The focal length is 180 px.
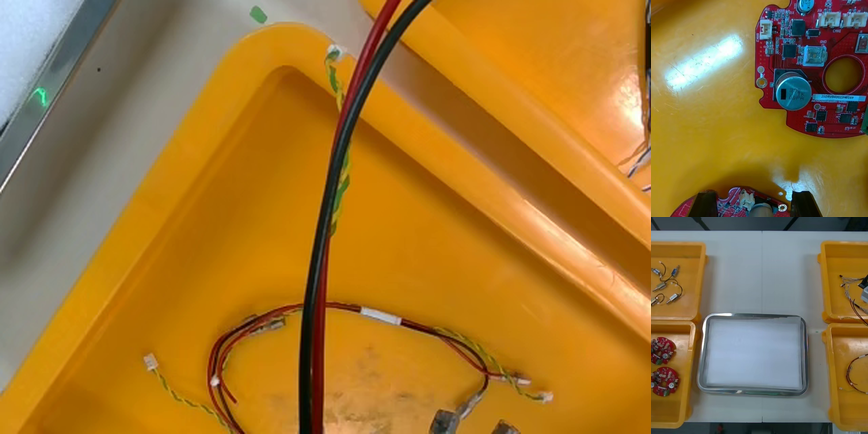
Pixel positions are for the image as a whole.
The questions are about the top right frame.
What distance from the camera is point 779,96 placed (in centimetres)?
8.2

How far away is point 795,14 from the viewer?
84mm

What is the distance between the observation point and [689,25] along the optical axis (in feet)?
0.323

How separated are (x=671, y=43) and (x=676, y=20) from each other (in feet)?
0.043

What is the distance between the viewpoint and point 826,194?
0.383 ft

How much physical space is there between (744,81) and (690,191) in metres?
0.086

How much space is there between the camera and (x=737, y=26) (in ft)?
0.319

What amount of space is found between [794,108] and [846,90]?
0.036m

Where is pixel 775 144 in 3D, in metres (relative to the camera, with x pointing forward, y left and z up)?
(0.111, -0.010, -0.022)

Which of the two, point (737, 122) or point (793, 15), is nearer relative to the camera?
point (793, 15)

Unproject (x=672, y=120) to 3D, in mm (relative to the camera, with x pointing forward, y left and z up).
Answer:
(111, 55, -8)

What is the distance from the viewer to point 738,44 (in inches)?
3.90

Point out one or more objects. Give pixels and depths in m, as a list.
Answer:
- circuit board (737, 213): 0.118 m

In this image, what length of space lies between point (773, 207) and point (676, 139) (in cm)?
7.8

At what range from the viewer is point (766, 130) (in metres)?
0.109

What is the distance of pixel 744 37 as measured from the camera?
0.322 feet

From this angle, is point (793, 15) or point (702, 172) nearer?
point (793, 15)
